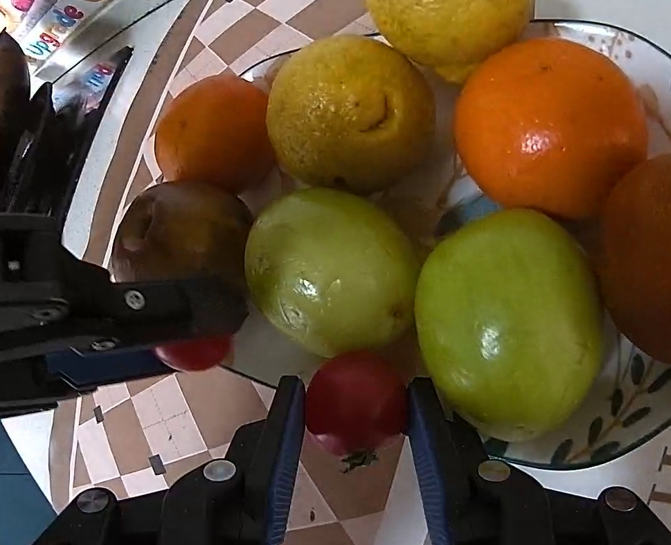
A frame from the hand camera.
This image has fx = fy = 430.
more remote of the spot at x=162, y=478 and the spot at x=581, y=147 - The spot at x=162, y=478.
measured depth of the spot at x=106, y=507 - 0.062 m.
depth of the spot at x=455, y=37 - 0.115 m.
